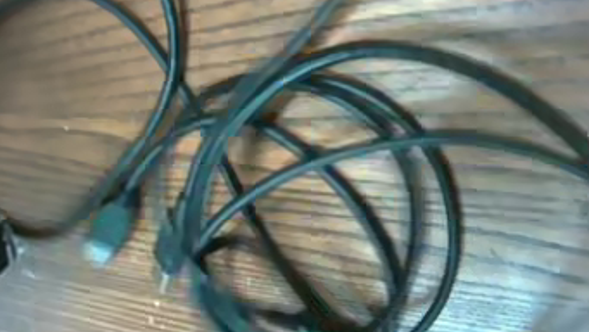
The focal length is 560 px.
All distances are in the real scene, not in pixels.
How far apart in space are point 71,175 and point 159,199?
4.9 centimetres

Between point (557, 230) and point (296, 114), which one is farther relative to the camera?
point (296, 114)

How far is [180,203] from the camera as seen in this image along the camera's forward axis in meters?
0.224

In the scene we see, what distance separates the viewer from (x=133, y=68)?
224 mm

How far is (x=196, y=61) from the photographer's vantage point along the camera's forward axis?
0.211m

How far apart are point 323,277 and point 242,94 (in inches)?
2.97

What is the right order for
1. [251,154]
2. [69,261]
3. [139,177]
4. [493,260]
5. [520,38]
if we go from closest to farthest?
[520,38] → [493,260] → [251,154] → [139,177] → [69,261]

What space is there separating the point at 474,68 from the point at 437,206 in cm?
4.7

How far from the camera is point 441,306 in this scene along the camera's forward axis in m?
0.191

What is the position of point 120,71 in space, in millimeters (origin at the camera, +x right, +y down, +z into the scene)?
(-69, -37, 227)

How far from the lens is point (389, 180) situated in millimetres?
192

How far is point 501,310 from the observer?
188mm

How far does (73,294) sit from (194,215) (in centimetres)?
10.6

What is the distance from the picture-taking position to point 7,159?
270 mm

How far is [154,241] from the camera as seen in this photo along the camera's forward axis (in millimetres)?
245

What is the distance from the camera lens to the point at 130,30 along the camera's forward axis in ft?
0.721

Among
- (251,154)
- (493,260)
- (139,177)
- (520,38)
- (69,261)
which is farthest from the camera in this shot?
(69,261)

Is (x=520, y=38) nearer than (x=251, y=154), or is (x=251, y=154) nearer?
(x=520, y=38)

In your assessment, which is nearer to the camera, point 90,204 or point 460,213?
point 460,213

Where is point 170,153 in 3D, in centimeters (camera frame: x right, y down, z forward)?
(-5.0, -0.5, 22.8)

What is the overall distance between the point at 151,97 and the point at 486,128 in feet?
0.419

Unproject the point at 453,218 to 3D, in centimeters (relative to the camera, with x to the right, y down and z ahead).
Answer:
(5.3, 1.7, 18.3)

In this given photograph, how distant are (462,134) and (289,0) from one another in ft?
0.235
